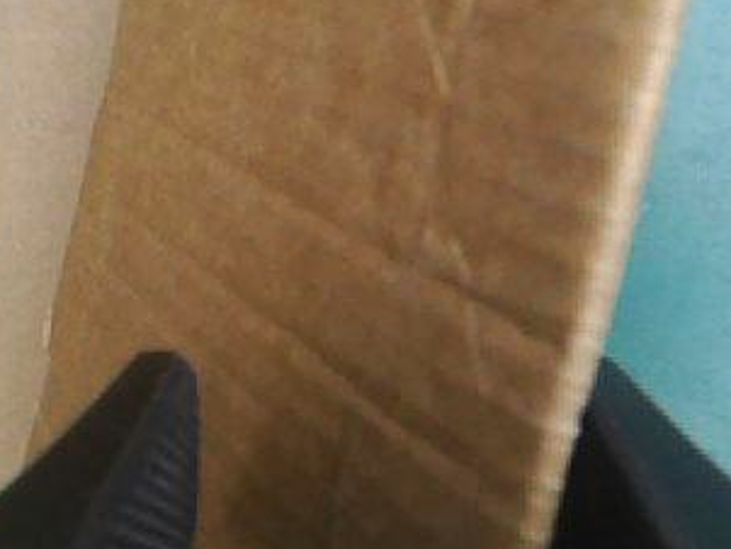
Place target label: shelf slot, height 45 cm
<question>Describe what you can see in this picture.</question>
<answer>A creased piece of brown cardboard fills most of the close-up view, with two dark gripper fingers at the bottom, a pale surface on the left and a teal surface on the right.</answer>
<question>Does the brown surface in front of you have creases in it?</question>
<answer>Yes, several creases run across it.</answer>
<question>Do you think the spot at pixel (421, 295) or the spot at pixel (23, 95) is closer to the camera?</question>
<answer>The spot at pixel (421, 295)</answer>
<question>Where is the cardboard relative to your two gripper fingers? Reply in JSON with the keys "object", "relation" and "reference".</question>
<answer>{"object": "cardboard", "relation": "between", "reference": "gripper fingers"}</answer>
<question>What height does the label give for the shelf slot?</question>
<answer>The label gives a height of 45 cm.</answer>
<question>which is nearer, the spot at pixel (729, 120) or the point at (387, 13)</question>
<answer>The point at (387, 13)</answer>
